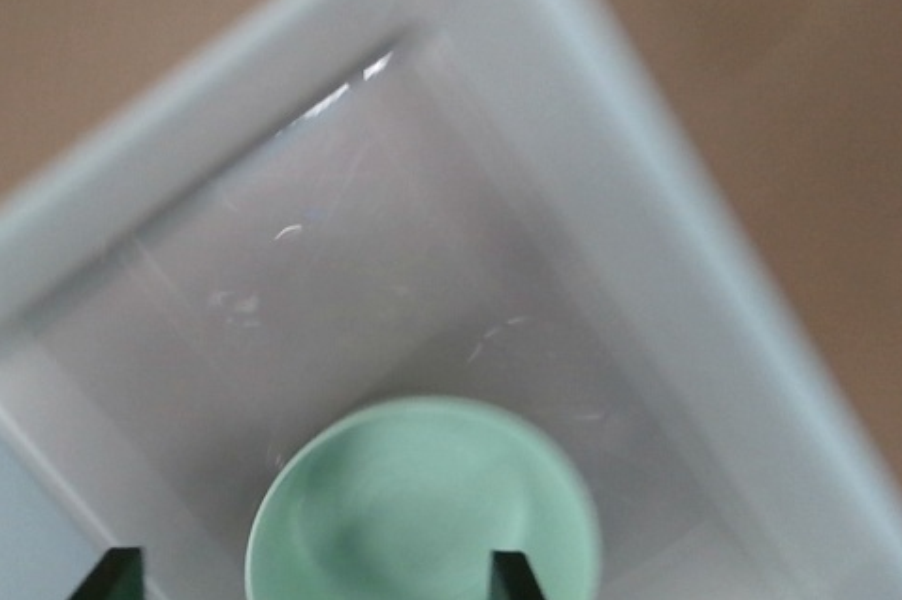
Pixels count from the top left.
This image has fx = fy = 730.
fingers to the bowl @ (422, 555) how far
141mm
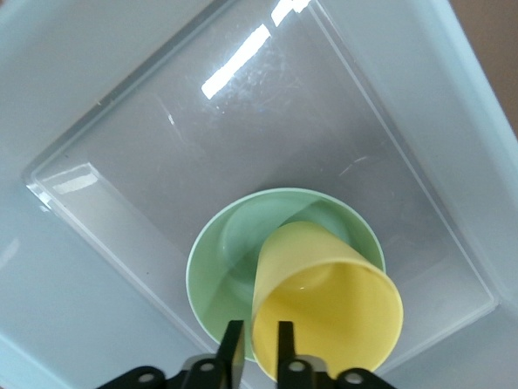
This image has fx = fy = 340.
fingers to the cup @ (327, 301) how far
75mm
